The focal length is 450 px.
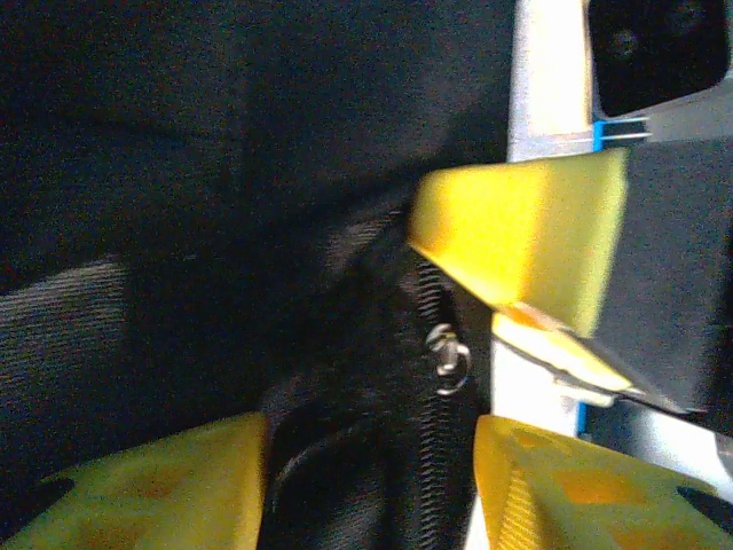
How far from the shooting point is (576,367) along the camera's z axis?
0.345ft

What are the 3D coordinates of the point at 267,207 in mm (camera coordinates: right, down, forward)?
(-19, -13, 85)

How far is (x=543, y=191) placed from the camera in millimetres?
82

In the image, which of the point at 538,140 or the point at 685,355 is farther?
the point at 538,140

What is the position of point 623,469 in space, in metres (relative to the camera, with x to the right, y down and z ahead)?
(0.040, 0.030, 0.068)

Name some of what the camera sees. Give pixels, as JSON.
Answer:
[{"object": "zip", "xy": [434, 460]}, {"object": "metal ring", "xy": [449, 356]}]

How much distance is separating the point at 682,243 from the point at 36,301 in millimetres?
112

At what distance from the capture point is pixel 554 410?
472 mm

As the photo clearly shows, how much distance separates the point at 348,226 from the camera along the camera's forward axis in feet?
0.301

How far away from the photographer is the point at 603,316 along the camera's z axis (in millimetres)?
79

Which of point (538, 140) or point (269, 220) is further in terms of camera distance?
point (538, 140)

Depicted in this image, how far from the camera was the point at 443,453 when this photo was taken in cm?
11.8

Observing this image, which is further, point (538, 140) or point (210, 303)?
point (538, 140)

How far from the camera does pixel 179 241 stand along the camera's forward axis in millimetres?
78

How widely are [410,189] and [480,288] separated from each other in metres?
0.027

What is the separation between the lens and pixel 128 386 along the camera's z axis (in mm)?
74

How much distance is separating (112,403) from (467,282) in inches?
2.64

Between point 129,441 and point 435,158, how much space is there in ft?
0.272
